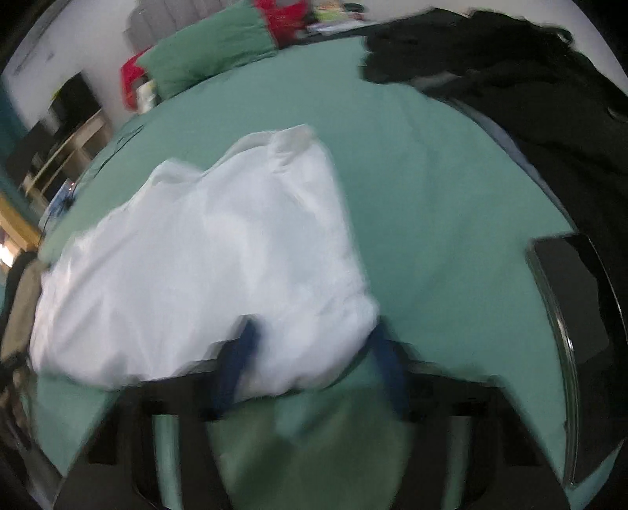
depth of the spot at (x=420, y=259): 12.3 cm
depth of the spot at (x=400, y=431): 8.6 cm
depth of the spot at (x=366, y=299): 10.9 cm
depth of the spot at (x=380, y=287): 12.2 cm
